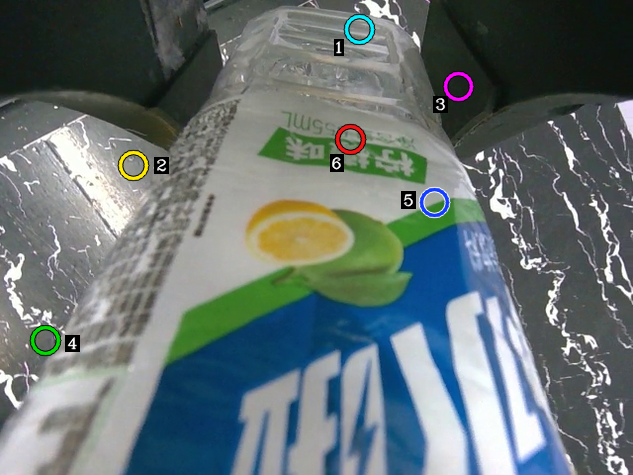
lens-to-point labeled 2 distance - 32.5 cm
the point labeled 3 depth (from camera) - 8.7 cm
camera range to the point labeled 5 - 6.7 cm
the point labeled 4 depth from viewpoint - 30.3 cm
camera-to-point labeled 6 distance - 7.5 cm
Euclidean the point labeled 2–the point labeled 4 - 15.6 cm
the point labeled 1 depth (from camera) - 12.0 cm
